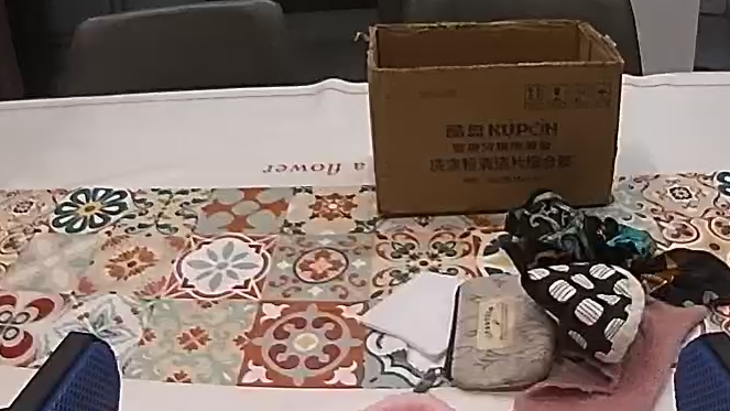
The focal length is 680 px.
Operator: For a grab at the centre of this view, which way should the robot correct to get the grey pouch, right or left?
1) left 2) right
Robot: 2)
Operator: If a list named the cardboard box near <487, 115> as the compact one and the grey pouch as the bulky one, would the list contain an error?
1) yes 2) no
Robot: 1)
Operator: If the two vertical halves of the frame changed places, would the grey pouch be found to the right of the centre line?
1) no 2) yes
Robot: 1)
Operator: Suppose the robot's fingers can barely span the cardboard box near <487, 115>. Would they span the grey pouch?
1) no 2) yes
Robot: 2)
